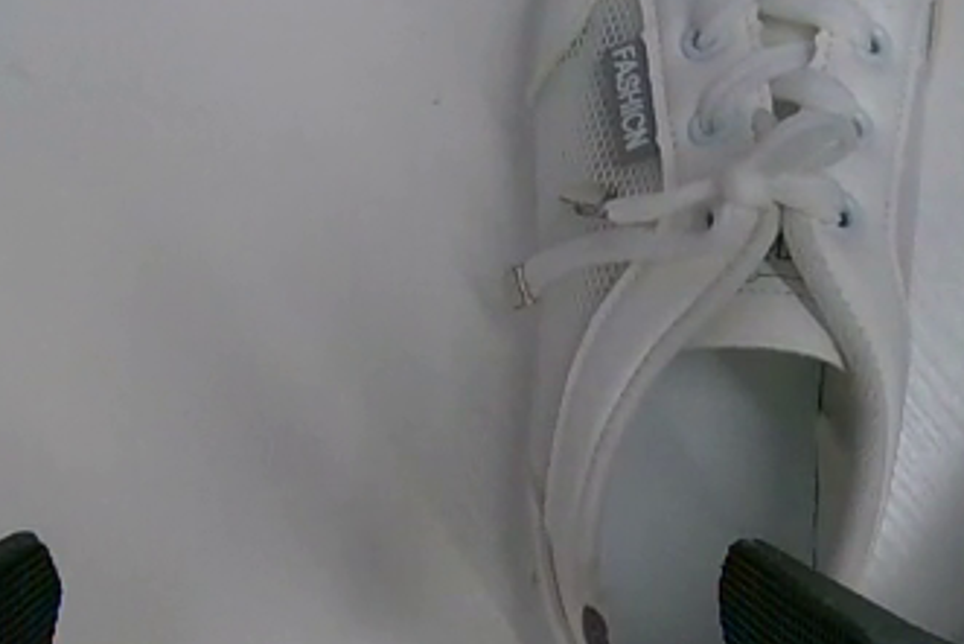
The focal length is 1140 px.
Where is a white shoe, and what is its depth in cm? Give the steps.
Position in the image: (735, 36)
Opposite edges: (541, 221), (907, 249)
Span in the image = sqrt((907 - 541)^2 + (249 - 221)^2) = 367 px
Real span ≈ 7.8 cm
Distance = focal length * real span / span in the image = 1140 * 7.8 / 367 = 24.2 cm
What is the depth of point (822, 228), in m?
0.20
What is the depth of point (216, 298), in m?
0.30
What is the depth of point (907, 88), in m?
0.22
